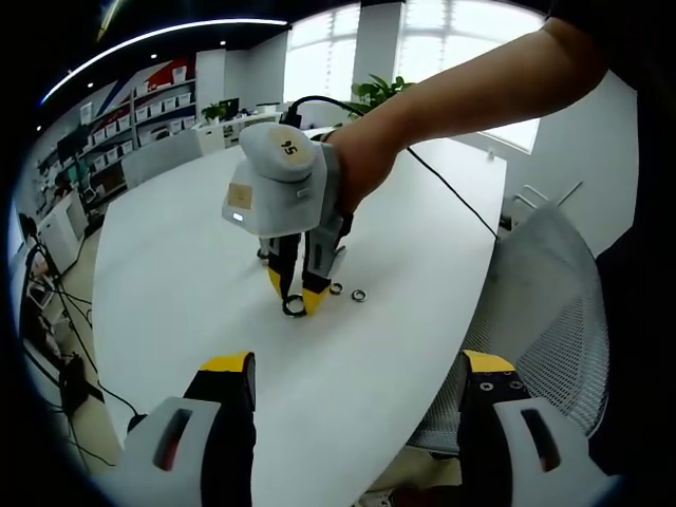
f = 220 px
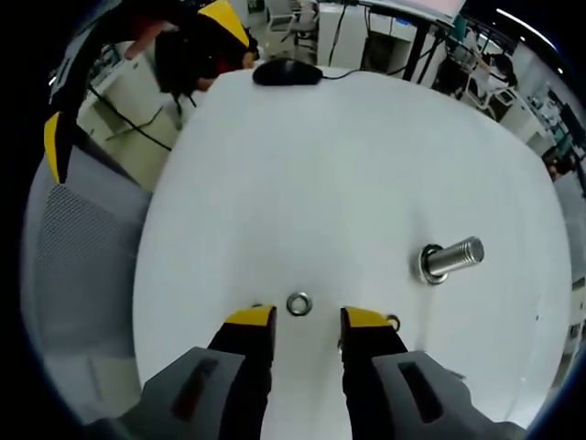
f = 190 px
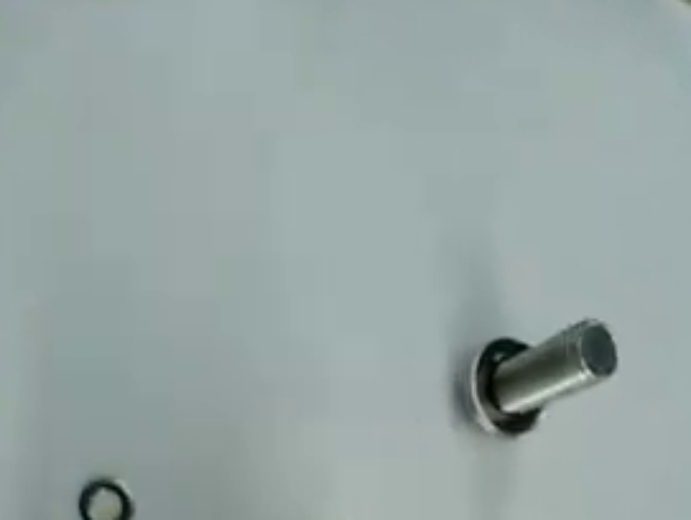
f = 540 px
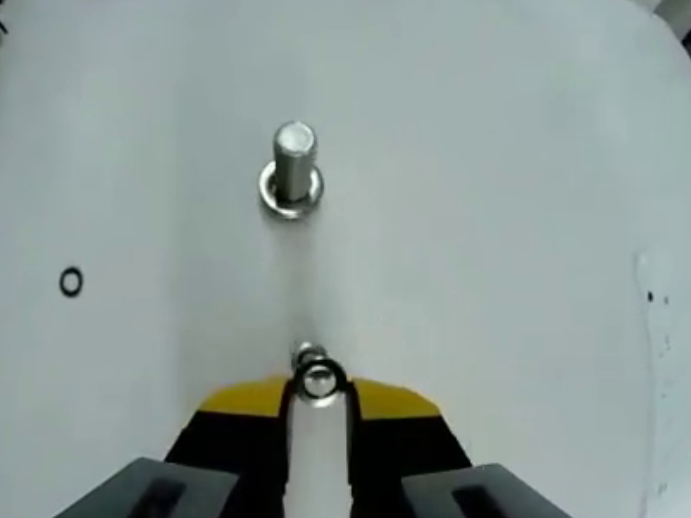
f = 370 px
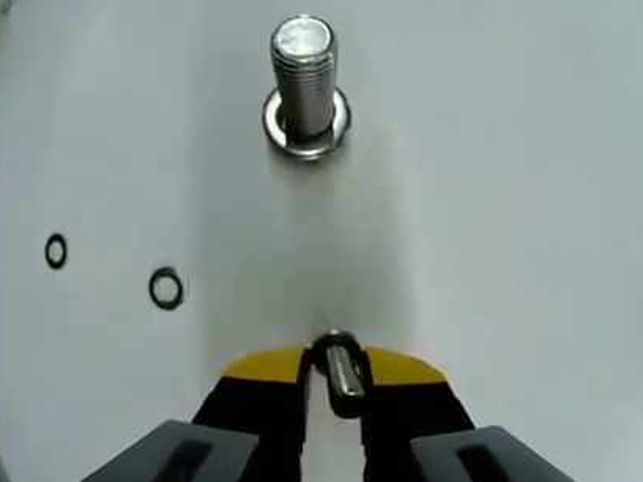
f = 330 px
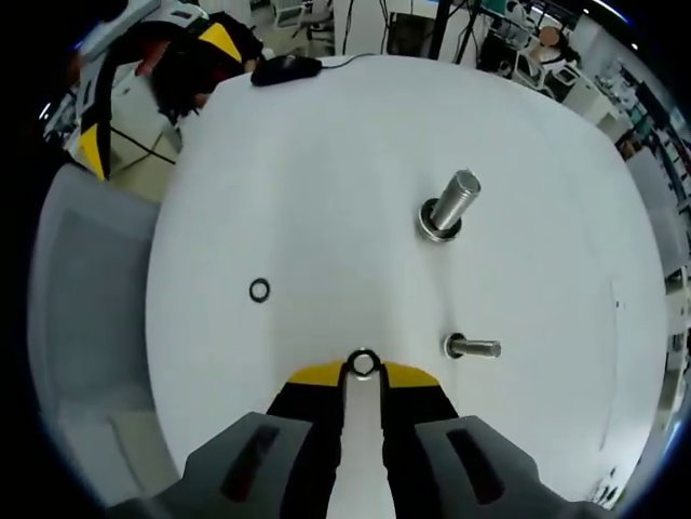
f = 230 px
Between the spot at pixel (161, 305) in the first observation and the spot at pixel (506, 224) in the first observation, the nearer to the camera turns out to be the spot at pixel (161, 305) in the first observation.
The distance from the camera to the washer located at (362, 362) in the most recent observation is 5.0 in.
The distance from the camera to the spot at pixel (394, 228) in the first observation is 16.2 in.
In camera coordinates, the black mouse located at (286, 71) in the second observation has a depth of 8.7 in.
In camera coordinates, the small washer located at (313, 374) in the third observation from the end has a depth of 5.1 in.
